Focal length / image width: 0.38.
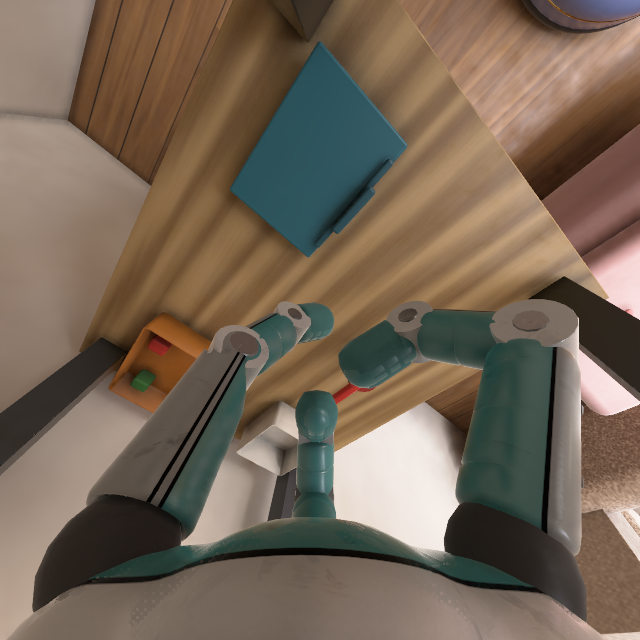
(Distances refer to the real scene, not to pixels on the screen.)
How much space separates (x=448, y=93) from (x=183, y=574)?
38.5 cm

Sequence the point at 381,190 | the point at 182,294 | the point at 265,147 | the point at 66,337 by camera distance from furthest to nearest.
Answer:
the point at 66,337 > the point at 182,294 > the point at 381,190 > the point at 265,147

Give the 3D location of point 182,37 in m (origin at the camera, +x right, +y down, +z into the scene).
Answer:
(-0.450, -0.924, 0.875)

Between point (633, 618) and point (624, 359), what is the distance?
1.120 metres

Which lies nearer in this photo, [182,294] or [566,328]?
[566,328]

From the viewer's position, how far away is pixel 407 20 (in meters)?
0.249

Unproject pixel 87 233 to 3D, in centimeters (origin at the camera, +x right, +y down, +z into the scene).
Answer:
(-67.1, -25.0, 77.2)

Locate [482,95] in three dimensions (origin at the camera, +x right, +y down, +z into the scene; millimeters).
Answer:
(536, -740, 881)

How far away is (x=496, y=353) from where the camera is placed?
0.066m

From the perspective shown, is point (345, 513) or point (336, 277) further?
point (345, 513)

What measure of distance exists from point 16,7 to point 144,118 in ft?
1.105

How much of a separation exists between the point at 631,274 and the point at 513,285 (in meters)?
0.561

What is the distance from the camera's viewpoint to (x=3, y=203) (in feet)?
2.171

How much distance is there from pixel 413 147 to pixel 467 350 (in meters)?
0.309

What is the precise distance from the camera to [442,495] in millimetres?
1151

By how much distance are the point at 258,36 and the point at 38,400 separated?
1.775ft

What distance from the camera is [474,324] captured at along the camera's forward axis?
0.075 m

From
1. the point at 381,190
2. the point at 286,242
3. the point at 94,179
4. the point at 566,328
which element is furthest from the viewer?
the point at 94,179

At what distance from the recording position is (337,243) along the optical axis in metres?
0.366

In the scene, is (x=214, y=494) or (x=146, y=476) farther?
(x=214, y=494)

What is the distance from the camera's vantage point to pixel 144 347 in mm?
500

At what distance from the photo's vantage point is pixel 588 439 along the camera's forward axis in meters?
1.017

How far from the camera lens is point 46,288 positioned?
60.7cm
